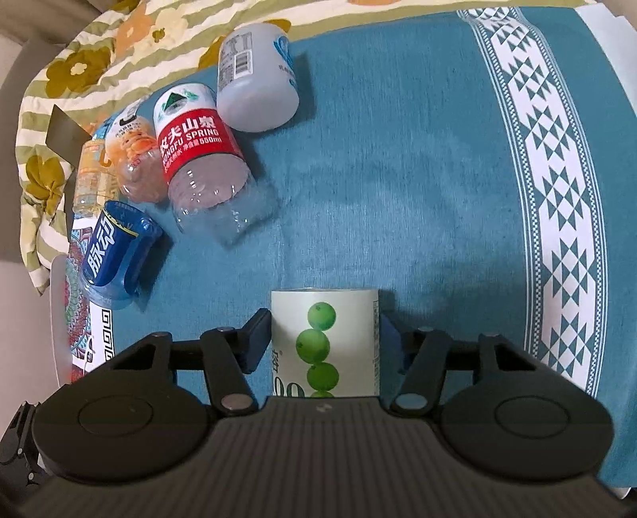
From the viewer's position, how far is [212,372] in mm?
69

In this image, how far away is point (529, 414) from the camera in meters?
0.04

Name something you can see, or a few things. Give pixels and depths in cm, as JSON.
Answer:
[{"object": "blue cloth", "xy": [398, 199], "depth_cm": 18.7}]

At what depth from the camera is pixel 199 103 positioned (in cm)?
19.1

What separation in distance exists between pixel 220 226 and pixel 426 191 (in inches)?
5.90

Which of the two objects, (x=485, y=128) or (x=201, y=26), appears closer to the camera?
(x=485, y=128)

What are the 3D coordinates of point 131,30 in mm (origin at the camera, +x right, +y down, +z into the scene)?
(-712, -807, 704)

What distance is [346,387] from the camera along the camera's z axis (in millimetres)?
116

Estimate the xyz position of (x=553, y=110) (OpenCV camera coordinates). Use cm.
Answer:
(17.0, -10.2, 15.3)

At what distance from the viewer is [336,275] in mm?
196

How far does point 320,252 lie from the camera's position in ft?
0.66

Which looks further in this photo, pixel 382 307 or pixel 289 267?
pixel 289 267

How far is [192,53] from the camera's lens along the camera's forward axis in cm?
56.6

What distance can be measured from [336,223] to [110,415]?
0.17 metres

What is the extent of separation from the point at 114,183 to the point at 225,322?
0.676ft

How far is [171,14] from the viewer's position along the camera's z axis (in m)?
0.64

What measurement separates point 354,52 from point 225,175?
5.86 inches

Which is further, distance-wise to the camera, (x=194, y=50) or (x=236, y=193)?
(x=194, y=50)
